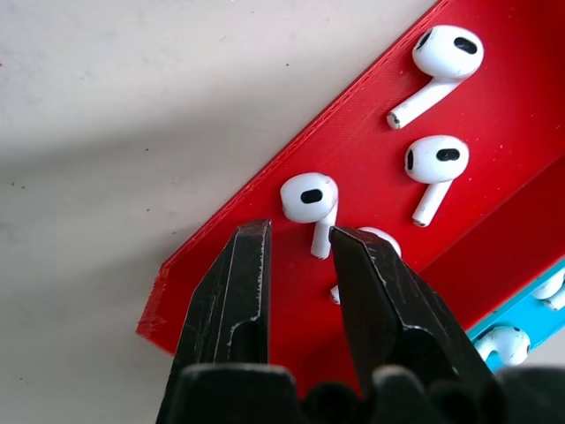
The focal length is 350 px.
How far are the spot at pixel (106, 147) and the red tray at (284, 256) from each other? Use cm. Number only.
6.5
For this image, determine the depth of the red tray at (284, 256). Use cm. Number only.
12.0
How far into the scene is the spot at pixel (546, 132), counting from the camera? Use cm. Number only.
11.8
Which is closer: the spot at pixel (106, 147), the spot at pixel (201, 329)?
spot at pixel (201, 329)
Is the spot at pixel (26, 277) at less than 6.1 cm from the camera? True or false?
false
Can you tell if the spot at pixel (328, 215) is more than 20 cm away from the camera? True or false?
false
